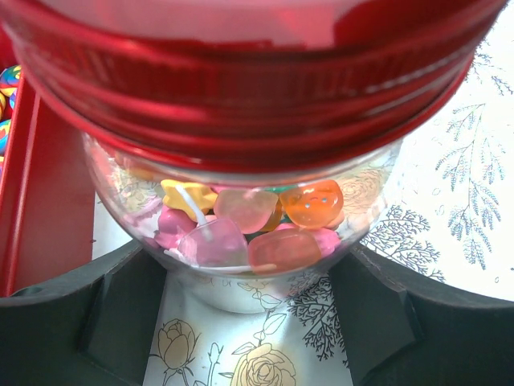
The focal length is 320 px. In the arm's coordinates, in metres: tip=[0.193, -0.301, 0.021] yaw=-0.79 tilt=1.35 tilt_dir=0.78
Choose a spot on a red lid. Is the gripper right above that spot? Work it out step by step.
Red lid: pixel (207, 104)
Where the gripper would land: (247, 237)
Offset right in the image ~ -0.007 m
Offset up in the image ~ -0.020 m, ignoring height (the point only appears above the landing spot because of the viewpoint)
Image right, in the arm's axes = (cos(yaw), sin(yaw)) = (cos(-0.79), sin(-0.79)) = (0.704, -0.710)
Image up, in the arm's axes = (-sin(yaw), cos(yaw)) = (0.710, 0.704)
Move = offset right * image right + offset up * image up = -0.007 * (0.704, -0.710) + (-0.020) * (0.710, 0.704) = (-0.019, -0.009) m
Goal = tip + move = (0.193, -0.301) + (-0.019, -0.009) = (0.174, -0.310) m
Distance to move = sqrt((-0.019)**2 + (-0.009)**2) = 0.021 m
Lined up (within 0.02 m)? 0.021 >= 0.02, so no
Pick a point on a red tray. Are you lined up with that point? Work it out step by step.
Red tray: pixel (46, 192)
Where the gripper would land: (247, 237)
Offset right in the image ~ -0.076 m
Offset up in the image ~ 0.002 m
Image right, in the arm's axes = (cos(yaw), sin(yaw)) = (cos(-0.79), sin(-0.79)) = (0.704, -0.710)
Image up, in the arm's axes = (-sin(yaw), cos(yaw)) = (0.710, 0.704)
Move = offset right * image right + offset up * image up = -0.076 * (0.704, -0.710) + 0.002 * (0.710, 0.704) = (-0.052, 0.055) m
Goal = tip + move = (0.193, -0.301) + (-0.052, 0.055) = (0.141, -0.246) m
Distance to move = sqrt((-0.052)**2 + 0.055**2) = 0.076 m
Lined up (within 0.02 m)? 0.076 >= 0.02, so no
